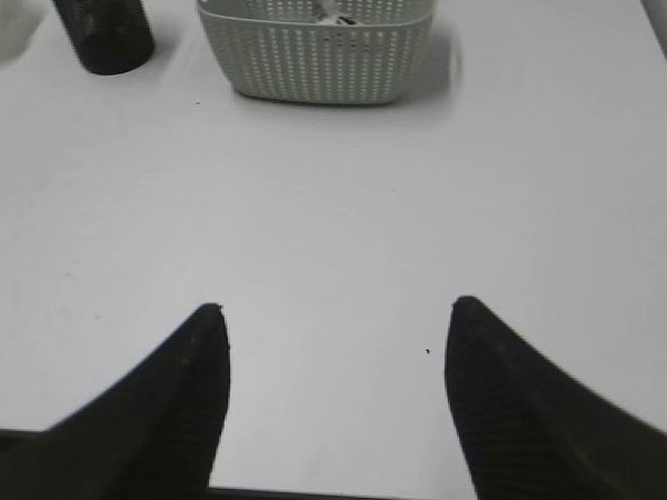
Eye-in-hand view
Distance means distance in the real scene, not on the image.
Input: Distance of the spot at pixel x=628, y=238 relative to the spot at pixel x=549, y=302? Reply in plain English.
Output: Straight-line distance, the spot at pixel x=549, y=302 to the spot at pixel x=628, y=238: 8.6 cm.
Input: What's the z-distance of the spot at pixel x=615, y=116 from the camera? Answer in a sentence.
Output: The distance between the lens and the spot at pixel x=615, y=116 is 47.4 cm.
Input: camera to the spot at pixel x=525, y=456 distance pls
Answer in a sentence.
Output: The photo places the spot at pixel x=525, y=456 at a depth of 8.0 cm.
